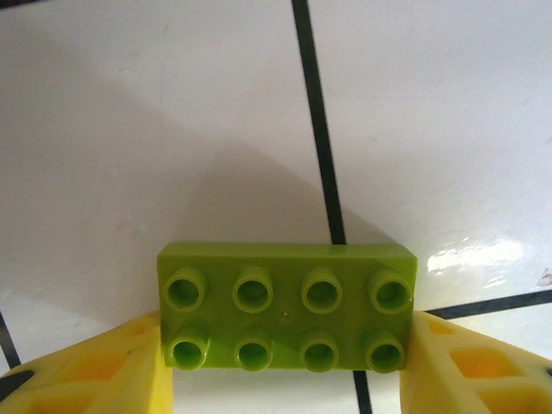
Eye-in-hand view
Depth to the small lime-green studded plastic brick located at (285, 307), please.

3.2 in

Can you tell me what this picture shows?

A green studded toy brick is held between two yellow gripper fingers above a white tiled surface with dark lines.

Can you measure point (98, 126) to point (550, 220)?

4.7 in

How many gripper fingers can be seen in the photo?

There are two gripper fingers in view.

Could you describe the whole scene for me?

Two yellow fingers reach in from the bottom corners, with a green plastic brick with hollow round studs between them. Behind it is a shiny white tiled surface crossed by dark lines, with soft shadows and a bright reflection on the right.

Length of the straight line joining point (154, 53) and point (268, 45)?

1.1 in

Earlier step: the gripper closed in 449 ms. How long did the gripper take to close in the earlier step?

449 ms

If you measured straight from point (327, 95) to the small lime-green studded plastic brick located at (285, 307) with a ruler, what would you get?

2.1 in

